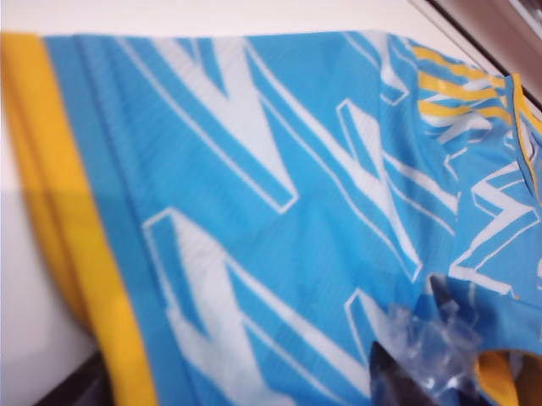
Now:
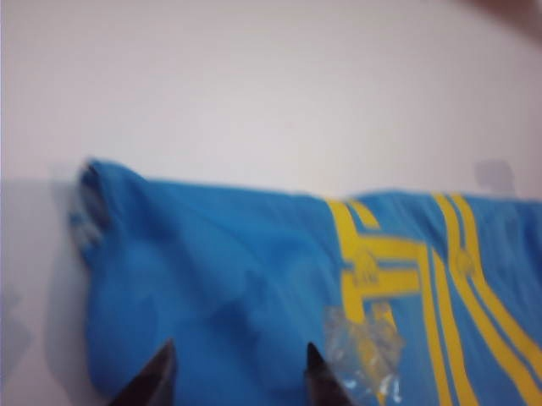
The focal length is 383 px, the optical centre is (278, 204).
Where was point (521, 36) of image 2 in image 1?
out of view
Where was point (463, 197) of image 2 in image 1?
out of view
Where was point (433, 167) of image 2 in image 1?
out of view
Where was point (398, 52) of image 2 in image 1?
out of view
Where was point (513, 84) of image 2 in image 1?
out of view
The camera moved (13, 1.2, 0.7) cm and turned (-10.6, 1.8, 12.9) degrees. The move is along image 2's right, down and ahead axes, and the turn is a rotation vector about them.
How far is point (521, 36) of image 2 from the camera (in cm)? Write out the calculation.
Same point in image 1: out of view, so can't triangulate
Depth ≈ 57.6 cm
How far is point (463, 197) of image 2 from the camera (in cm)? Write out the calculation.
Same point in image 1: out of view, so can't triangulate
Depth ≈ 33.6 cm
